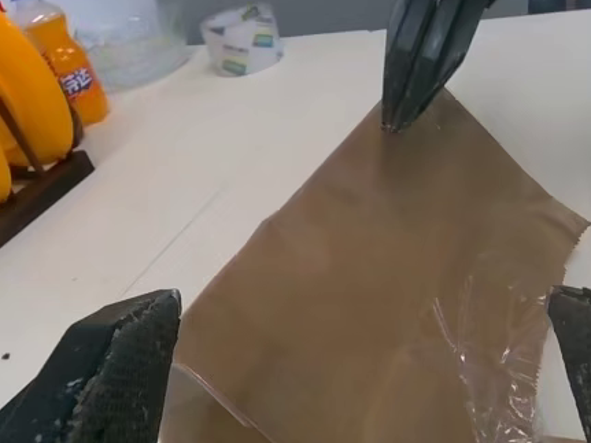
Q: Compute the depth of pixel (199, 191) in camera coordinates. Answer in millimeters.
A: 436 mm.
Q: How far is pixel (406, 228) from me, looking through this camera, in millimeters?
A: Looks like 208 mm.
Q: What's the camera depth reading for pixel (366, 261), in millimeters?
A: The camera is 189 mm from pixel (366, 261).
